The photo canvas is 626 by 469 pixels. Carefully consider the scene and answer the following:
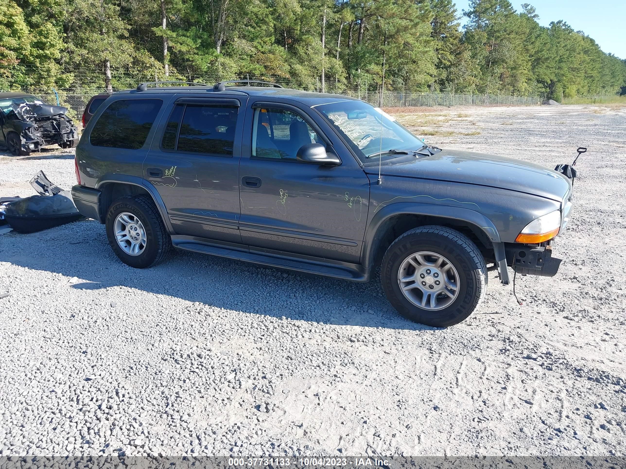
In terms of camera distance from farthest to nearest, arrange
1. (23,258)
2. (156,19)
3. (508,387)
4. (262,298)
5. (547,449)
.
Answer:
1. (156,19)
2. (23,258)
3. (262,298)
4. (508,387)
5. (547,449)

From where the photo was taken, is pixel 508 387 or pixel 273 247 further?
pixel 273 247

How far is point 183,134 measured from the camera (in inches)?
195

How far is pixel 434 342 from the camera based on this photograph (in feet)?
12.3

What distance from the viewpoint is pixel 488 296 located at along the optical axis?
453 cm

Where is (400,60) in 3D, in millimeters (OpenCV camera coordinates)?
(11170, -22263, 61031)

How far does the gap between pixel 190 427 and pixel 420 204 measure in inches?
92.0

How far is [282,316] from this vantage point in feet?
13.8

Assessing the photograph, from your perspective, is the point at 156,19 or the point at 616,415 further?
the point at 156,19

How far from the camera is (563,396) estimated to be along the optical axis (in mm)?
3041

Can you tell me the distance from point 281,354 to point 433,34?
81241mm

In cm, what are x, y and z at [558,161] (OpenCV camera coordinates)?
(666, -197, 1293)

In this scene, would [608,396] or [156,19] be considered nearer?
[608,396]

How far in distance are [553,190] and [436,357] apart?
1.63 metres

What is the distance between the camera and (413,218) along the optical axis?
413 centimetres

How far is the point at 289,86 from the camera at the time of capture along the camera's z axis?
42.8 m

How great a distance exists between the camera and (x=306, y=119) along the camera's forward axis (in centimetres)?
433

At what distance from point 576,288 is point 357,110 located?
9.13ft

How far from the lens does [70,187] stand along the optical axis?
9461 mm

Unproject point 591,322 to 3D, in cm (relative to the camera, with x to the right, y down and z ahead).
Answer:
(232, 73, 398)

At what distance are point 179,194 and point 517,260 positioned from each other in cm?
327

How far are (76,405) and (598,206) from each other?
8.00m

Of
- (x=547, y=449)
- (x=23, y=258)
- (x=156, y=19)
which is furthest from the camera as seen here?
(x=156, y=19)
